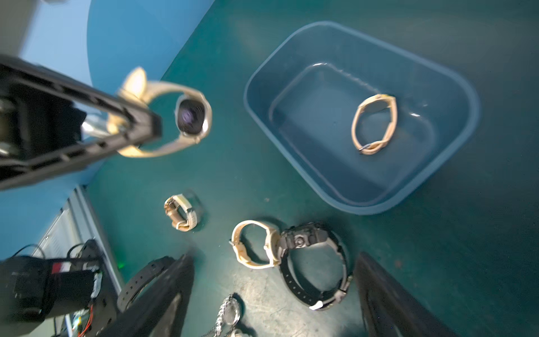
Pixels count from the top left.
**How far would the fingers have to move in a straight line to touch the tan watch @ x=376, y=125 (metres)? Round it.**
roughly 0.23 m

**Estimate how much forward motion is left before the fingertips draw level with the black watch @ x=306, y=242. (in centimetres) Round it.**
roughly 8 cm

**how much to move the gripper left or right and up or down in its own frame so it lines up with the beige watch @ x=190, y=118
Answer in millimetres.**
left: 62 mm, up: 53 mm

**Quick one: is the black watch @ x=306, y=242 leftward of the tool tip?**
no

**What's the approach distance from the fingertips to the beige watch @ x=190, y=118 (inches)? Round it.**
roughly 3 in

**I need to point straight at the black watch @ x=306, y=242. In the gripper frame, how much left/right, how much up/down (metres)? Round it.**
right: 0.03 m, down: 0.07 m

